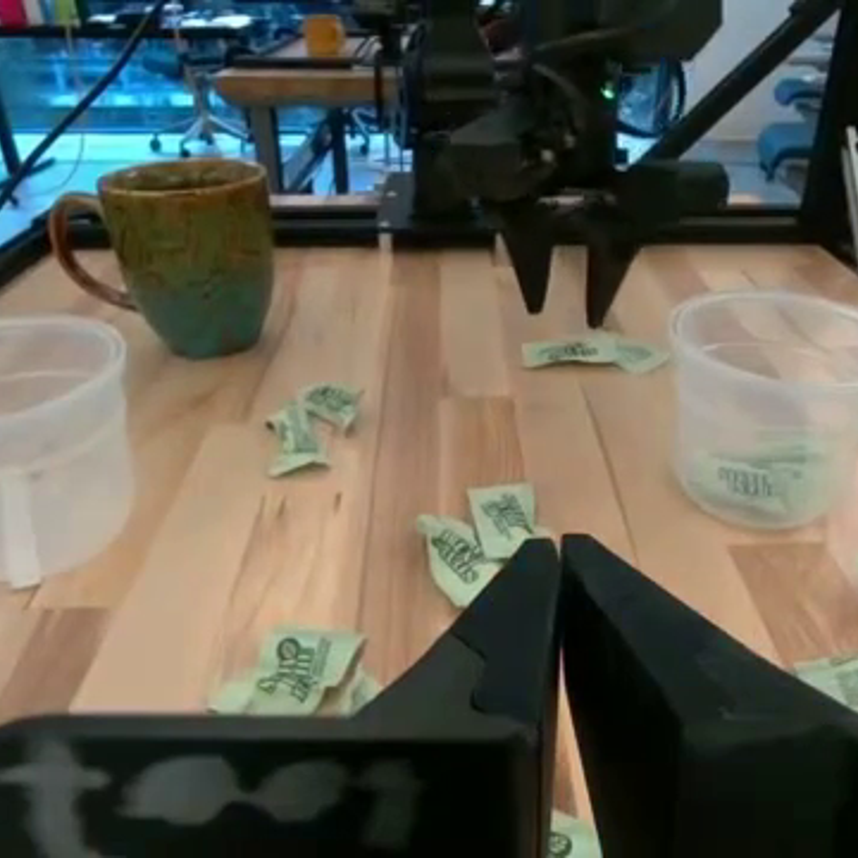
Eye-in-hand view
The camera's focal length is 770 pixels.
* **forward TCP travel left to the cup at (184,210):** 39.4 centimeters.
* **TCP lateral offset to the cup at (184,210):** Left 20.2 centimeters.
